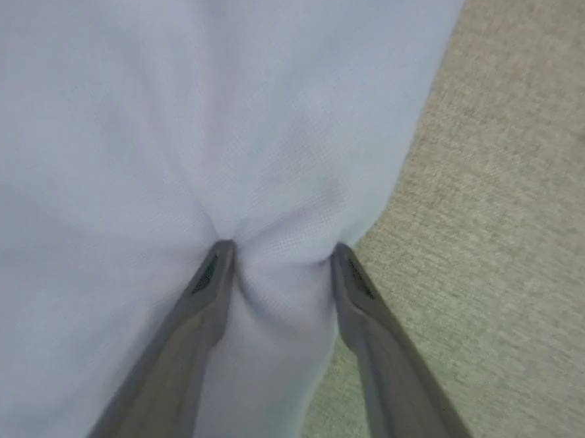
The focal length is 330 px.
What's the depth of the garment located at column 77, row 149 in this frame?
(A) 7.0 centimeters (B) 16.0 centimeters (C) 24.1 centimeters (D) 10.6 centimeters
D
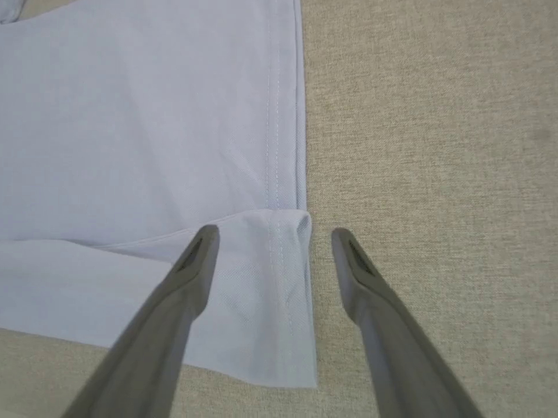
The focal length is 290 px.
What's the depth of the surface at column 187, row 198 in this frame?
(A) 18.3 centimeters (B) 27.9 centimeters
A
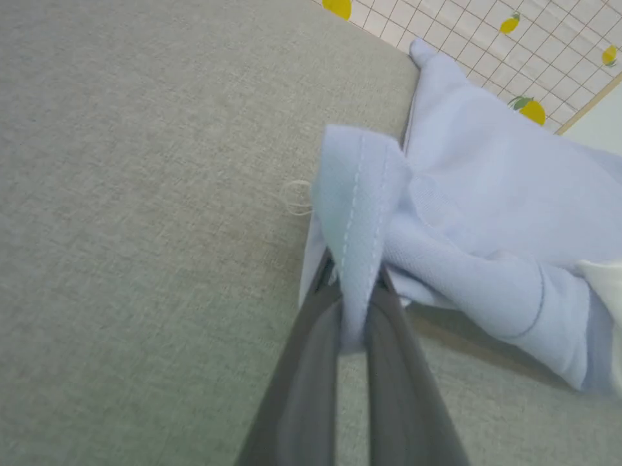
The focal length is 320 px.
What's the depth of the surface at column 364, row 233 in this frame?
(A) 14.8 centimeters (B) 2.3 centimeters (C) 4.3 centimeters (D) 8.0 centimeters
D
